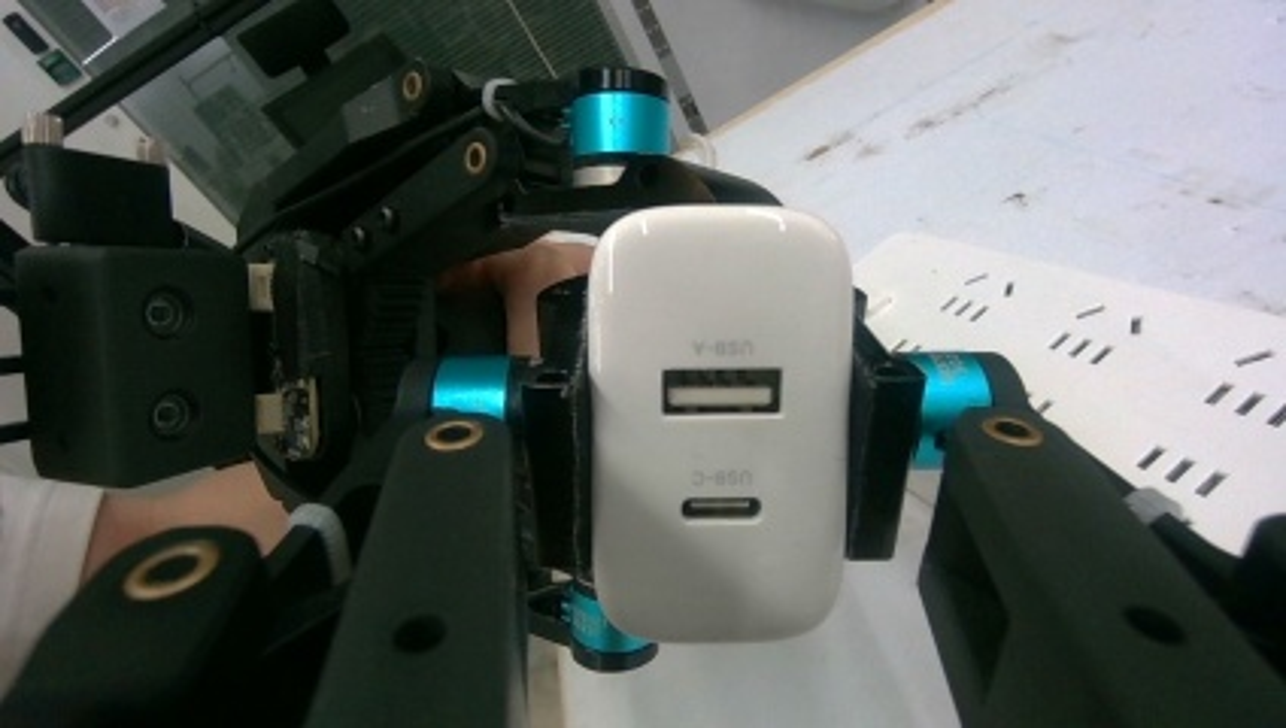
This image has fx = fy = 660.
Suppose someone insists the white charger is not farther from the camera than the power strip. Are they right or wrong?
Right
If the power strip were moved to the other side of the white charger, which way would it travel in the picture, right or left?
Left
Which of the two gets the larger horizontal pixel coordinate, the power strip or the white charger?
The power strip
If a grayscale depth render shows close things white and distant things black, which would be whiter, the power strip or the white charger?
The white charger
